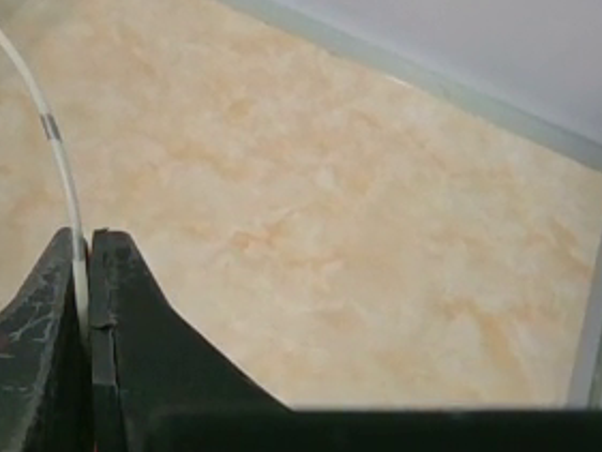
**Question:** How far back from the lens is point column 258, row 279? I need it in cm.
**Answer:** 64.7 centimetres

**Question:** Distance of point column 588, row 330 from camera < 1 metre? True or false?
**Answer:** true

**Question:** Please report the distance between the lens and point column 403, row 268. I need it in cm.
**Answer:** 68.2 centimetres

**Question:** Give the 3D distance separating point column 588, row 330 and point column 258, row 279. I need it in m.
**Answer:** 0.237 metres

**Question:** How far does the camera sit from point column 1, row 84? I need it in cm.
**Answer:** 64.2 centimetres

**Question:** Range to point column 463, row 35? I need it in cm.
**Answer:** 72.5 centimetres

